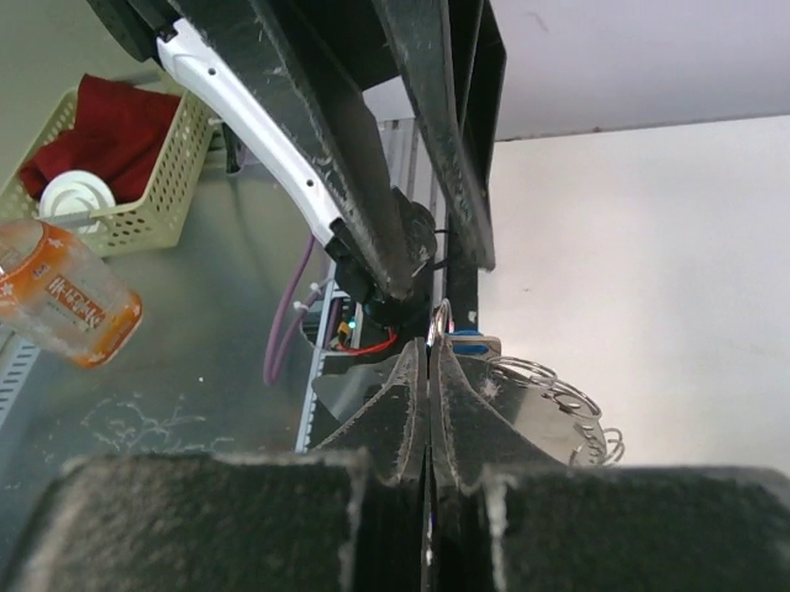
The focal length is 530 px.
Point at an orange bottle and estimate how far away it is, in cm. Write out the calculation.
Position in the image: (35, 276)
Endpoints: (2, 321), (61, 228)
Span in the image = √((61 - 2)² + (321 - 228)²) = 110 px
Physical span ≈ 9.8 cm
Distance from the camera = focal length × physical span / span in the image = 530 × 9.8 / 110 = 47.2 cm
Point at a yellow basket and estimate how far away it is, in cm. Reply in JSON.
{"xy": [140, 225], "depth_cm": 62.2}
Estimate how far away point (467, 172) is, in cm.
13.8
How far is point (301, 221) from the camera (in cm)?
65.0
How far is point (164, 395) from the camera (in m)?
0.54
